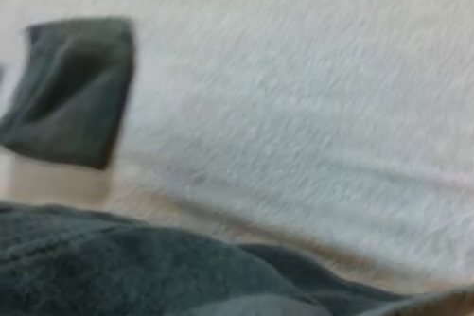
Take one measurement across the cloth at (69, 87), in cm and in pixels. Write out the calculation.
Physical size ≈ 15.6 cm
Opposite edges: (50, 161), (88, 19)
Apparent size = sqrt((88 - 50)^2 + (161 - 19)^2) = 147 px
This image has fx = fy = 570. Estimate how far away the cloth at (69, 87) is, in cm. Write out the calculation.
Depth = focal length * physical size / apparent size = 570 * 15.6 / 147 = 60.5 cm
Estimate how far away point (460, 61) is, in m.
0.440
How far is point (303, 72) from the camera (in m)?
0.502
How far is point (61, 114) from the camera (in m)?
0.593
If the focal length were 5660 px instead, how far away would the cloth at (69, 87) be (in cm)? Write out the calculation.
Depth = focal length * physical size / apparent size = 5660 * 15.6 / 147 = 600.7 cm
